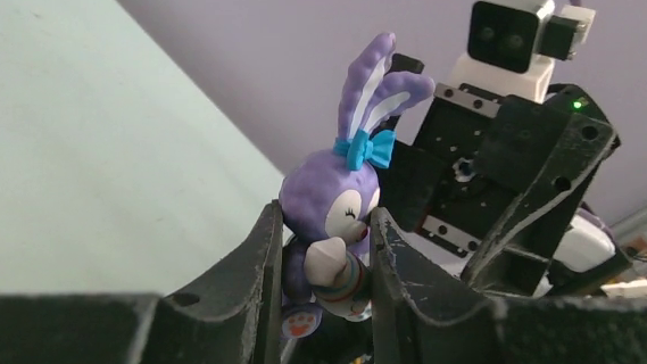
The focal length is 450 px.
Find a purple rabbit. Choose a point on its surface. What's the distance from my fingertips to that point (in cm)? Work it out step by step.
Where the fingertips would meet: pixel (331, 216), depth ~ 14.9 cm
Purple rabbit: pixel (329, 195), depth ~ 13.1 cm
Forward = object depth - fingertip depth = 13.1 - 14.9 = -1.8 cm
Right of the fingertips ~ 0.0 cm
Down from the fingertips ~ -0.9 cm
Straight-line distance = sqrt(forward**2 + right**2 + down**2) = sqrt((-1.8)**2 + 0.0**2 + (-0.9)**2) = 2.0 cm
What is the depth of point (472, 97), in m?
0.271
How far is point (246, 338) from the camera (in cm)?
6.3
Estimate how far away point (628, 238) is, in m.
0.716
